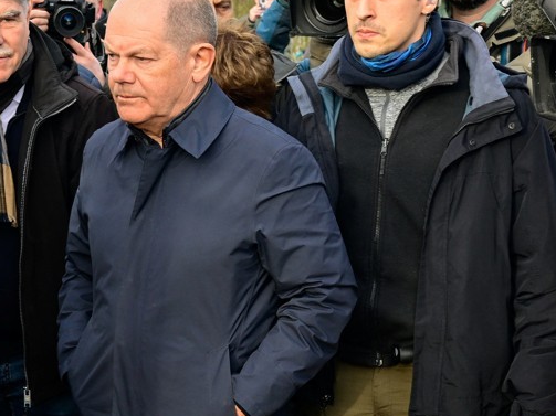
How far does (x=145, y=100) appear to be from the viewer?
2.82 metres

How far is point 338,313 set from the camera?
276 centimetres

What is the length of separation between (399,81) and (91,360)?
3.61 feet

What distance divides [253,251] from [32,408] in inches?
39.7

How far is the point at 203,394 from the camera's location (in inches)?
106

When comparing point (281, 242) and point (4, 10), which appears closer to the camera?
point (281, 242)

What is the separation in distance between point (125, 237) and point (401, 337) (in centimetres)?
79

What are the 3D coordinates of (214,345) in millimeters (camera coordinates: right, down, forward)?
(-155, 341, 2738)

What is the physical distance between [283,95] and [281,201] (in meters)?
0.59

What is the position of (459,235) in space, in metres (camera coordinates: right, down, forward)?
(0.46, 0.07, 2.90)

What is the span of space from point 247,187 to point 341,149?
429 millimetres

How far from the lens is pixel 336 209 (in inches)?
121

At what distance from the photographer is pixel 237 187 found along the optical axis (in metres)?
2.76

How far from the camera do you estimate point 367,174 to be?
3.04 m

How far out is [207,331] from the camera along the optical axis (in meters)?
2.74

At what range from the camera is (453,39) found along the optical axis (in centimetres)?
309

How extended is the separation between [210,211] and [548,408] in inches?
39.0

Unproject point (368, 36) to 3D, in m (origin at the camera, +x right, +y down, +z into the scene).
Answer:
(0.24, -0.45, 3.00)

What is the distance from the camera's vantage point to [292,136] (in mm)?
3047

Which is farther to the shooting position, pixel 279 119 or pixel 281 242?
pixel 279 119
